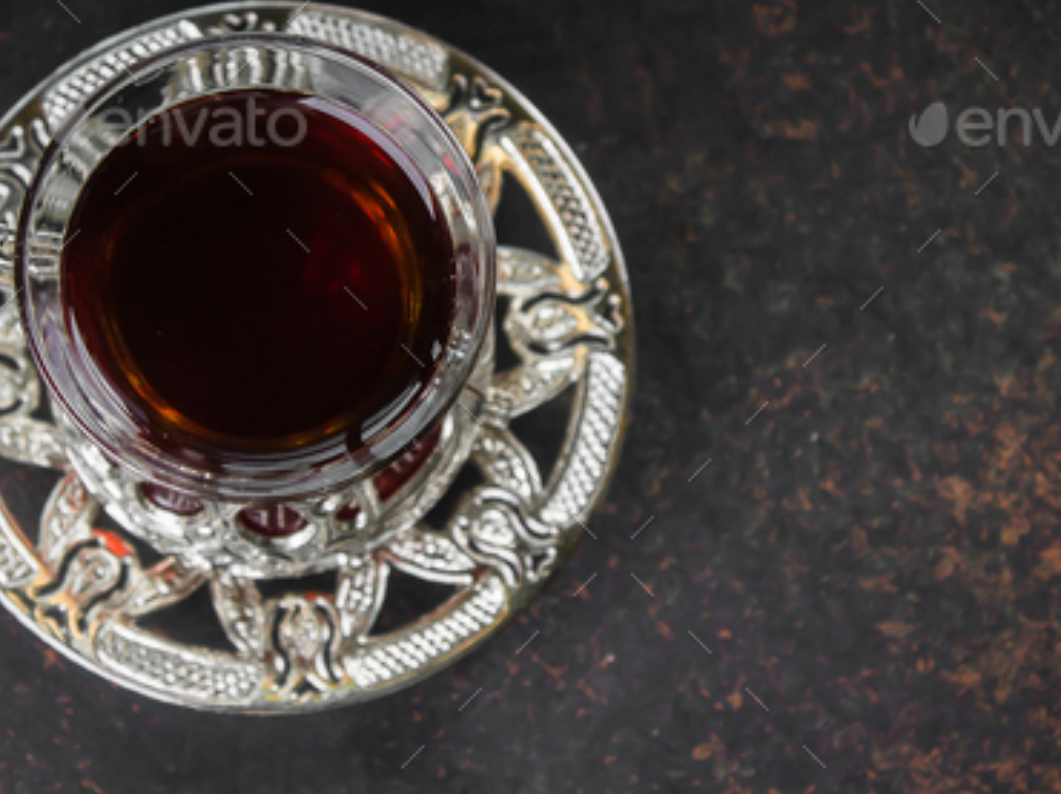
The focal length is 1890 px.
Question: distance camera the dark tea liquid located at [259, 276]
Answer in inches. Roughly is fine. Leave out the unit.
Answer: 10

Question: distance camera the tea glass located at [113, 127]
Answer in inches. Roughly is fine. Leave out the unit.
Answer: 10

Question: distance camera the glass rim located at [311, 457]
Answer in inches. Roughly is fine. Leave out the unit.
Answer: 10

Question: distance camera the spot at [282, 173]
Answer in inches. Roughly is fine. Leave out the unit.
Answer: 10

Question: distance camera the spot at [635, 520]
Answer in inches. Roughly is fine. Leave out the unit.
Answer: 12

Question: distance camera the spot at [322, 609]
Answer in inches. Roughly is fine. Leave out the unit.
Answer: 11

